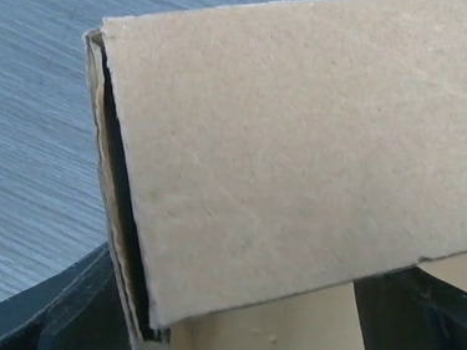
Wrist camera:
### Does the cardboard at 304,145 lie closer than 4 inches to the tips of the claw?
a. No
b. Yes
b.

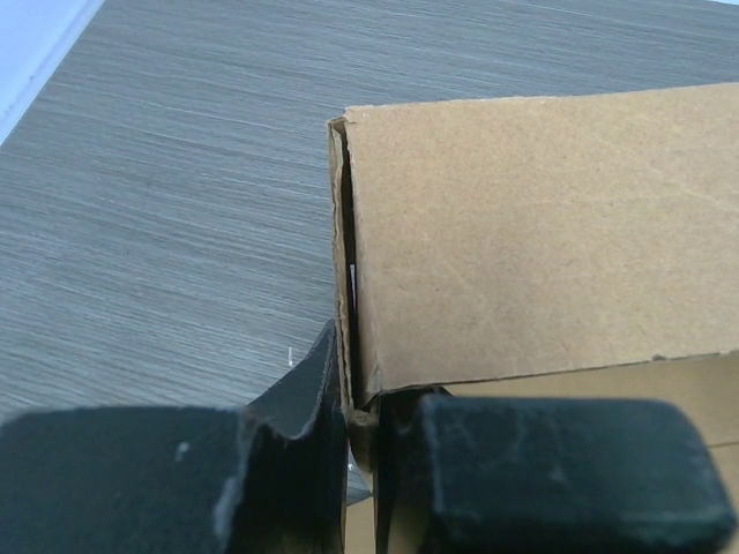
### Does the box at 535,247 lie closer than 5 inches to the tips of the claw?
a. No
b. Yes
b.

